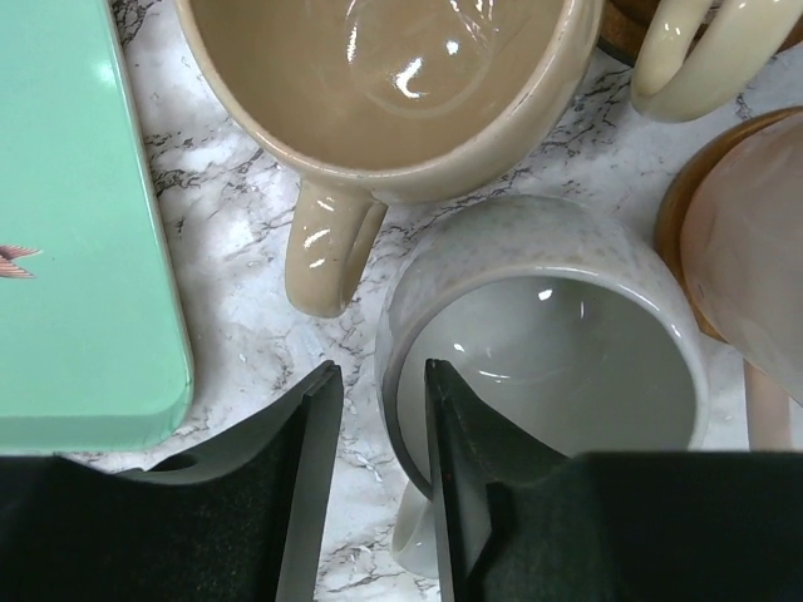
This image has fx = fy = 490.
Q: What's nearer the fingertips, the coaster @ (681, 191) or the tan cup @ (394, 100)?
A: the tan cup
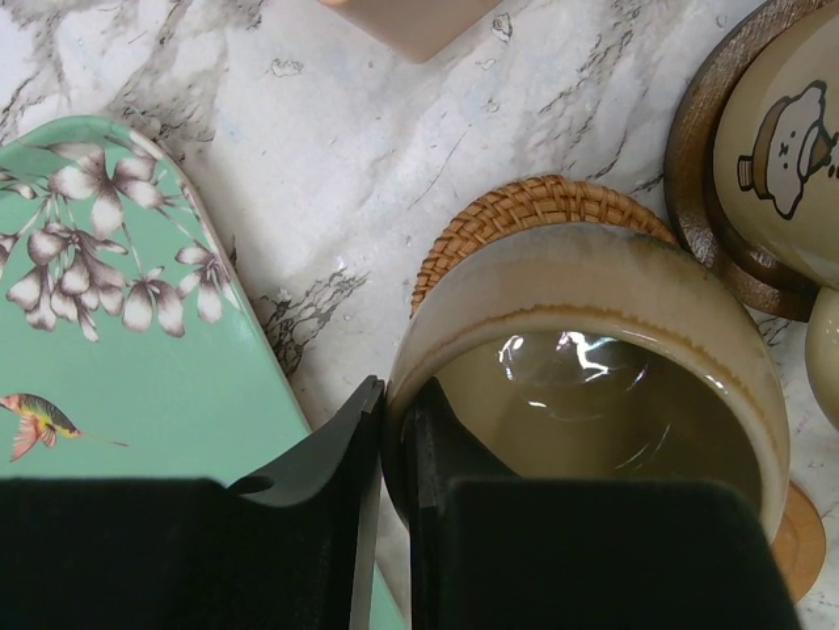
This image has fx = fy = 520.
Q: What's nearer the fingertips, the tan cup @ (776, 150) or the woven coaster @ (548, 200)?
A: the woven coaster
